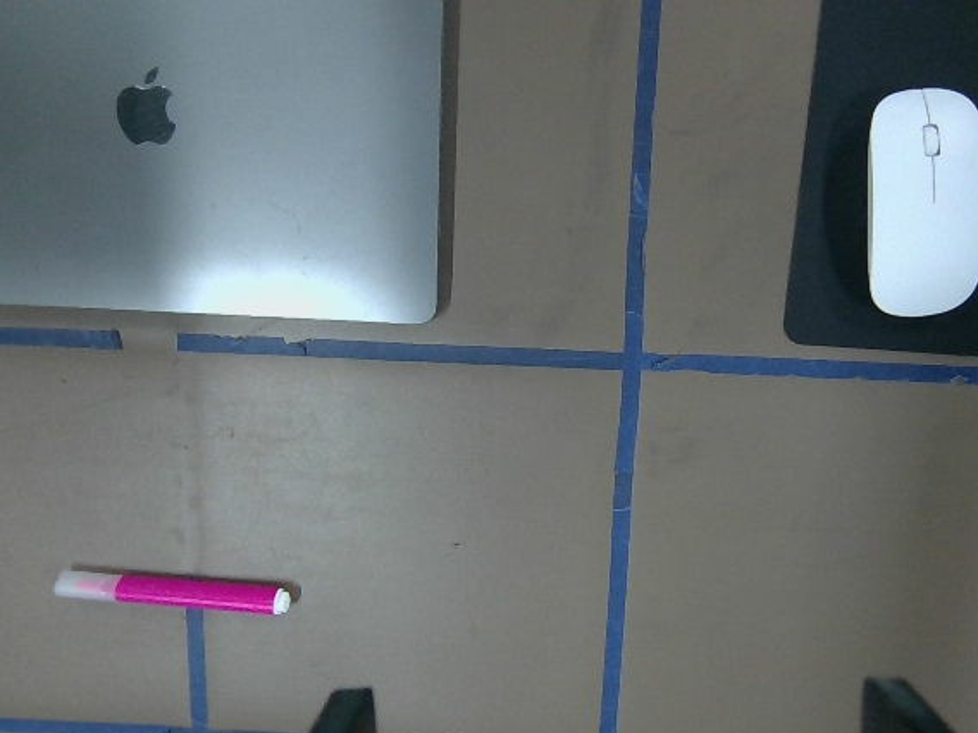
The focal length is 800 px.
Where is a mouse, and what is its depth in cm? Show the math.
Location: (927, 138)
Edges: (928, 88), (928, 315)
Size in pixels = 315 - 88 = 227 px
Physical size ≈ 11.3 cm
Depth = focal length · physical size / size in pixels = 800 · 11.3 / 227 = 39.8 cm
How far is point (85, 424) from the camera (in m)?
0.45
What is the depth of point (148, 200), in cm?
41.8
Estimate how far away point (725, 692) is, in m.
0.47
